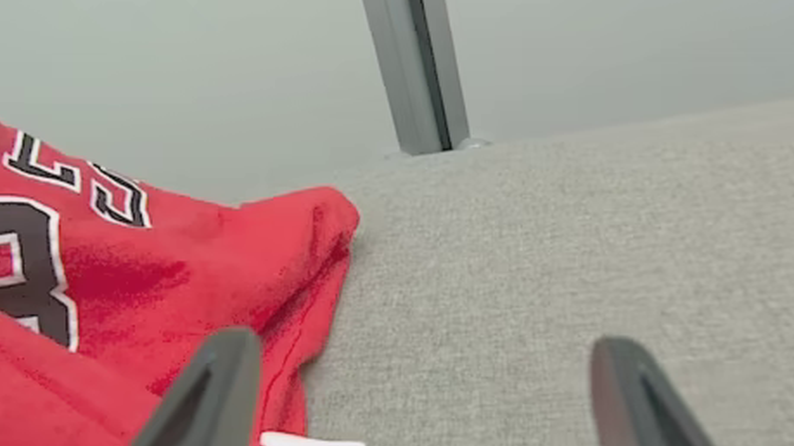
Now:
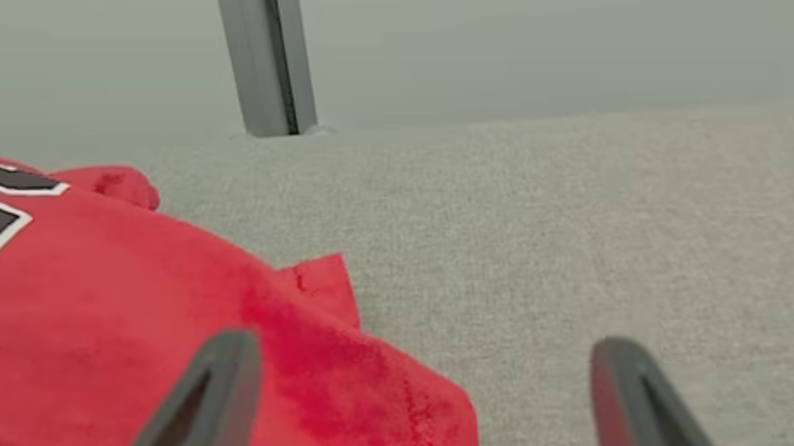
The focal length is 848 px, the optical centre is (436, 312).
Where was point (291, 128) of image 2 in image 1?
[444, 144]
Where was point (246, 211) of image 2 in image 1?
[445, 226]
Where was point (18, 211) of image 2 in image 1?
moved
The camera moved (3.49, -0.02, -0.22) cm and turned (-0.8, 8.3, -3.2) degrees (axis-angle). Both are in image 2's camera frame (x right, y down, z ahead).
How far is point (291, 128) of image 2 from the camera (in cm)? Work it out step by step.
In image 1: (444, 144)
Lens distortion: small
With the camera's turn undone = (444, 144) rotated by (0.8, -8.3, 3.2) degrees = (330, 127)
Shift in x = 330 − 291 = 39 px
Pixels from centre = 330 − 436 = -106 px
Depth = (focal length × move right − pixels from centre × move ahead) ÷ shift = (848 × 3.49 − (-106) × (-0.22)) ÷ 39 = (2959.52 − 23.32) ÷ 39 = 2936.2 ÷ 39 = 75.3 cm
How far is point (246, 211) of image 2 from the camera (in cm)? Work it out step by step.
In image 1: (445, 226)
Lens distortion: small
With the camera's turn undone = (445, 226) rotated by (0.8, -8.3, 3.2) degrees = (327, 210)
Shift in x = 327 − 246 = 81 px
Pixels from centre = 327 − 436 = -109 px
Depth = (focal length × move right − pixels from centre × move ahead) ÷ shift = (848 × 3.49 − (-109) × (-0.22)) ÷ 81 = (2959.52 − 23.98) ÷ 81 = 2935.54 ÷ 81 = 36.2 cm
